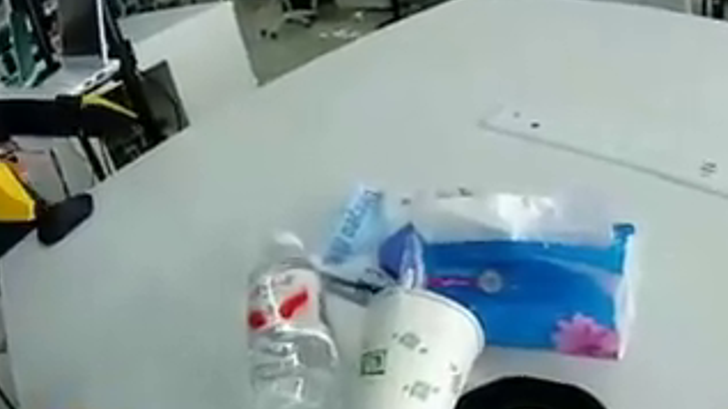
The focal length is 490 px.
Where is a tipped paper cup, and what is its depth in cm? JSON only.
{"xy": [407, 373], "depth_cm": 24.1}
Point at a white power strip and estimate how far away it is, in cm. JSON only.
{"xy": [614, 150], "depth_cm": 48.9}
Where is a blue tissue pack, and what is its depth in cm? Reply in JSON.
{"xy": [515, 276], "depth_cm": 28.7}
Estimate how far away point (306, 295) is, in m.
0.315
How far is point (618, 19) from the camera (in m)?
0.860
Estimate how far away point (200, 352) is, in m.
0.356
